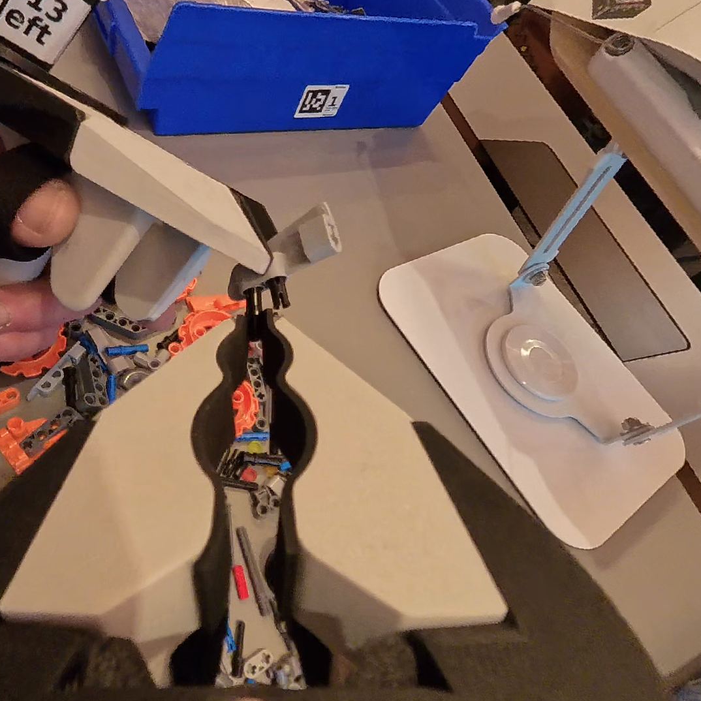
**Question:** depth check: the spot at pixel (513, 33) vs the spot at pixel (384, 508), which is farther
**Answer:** the spot at pixel (513, 33)

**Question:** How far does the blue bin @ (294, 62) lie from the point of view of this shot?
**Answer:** 379 millimeters

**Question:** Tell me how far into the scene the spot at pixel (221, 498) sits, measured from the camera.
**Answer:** 77 millimeters

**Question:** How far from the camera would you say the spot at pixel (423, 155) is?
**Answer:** 510 millimeters

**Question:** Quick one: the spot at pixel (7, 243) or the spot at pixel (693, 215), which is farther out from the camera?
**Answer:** the spot at pixel (693, 215)

